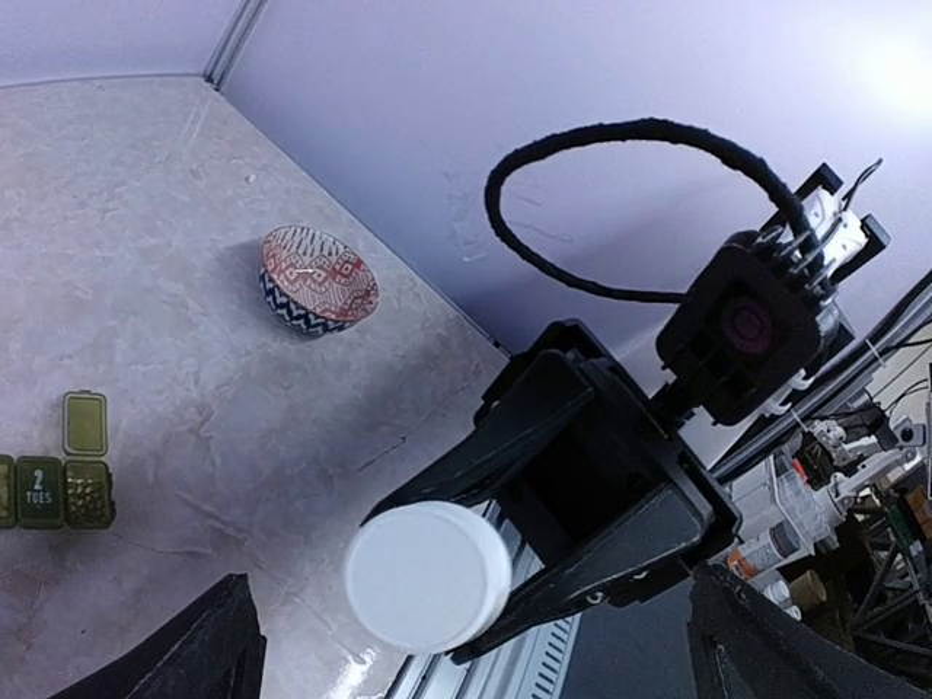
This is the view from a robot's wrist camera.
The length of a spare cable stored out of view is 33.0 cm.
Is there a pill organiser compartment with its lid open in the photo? Yes, one compartment of the green organiser at the left has its lid open.
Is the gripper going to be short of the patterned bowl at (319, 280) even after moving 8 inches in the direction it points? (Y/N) Y
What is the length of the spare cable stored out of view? The spare cable is 33.0 cm long.
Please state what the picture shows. The picture shows a black robotic gripper holding a white-topped object over a pale work surface with a patterned bowl and a green pill organiser.
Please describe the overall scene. A black robotic gripper holds an object with a round white top above a pale, marbled surface. A patterned bowl and a green pill organiser with one open lid rest on the surface. Pale walls stand behind it, and cables, containers and other equipment are visible at the right.
